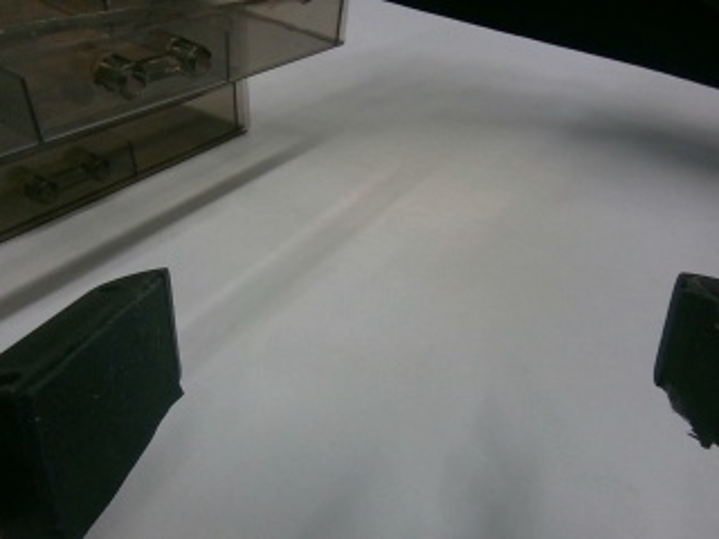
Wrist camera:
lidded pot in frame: N
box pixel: (64, 102)
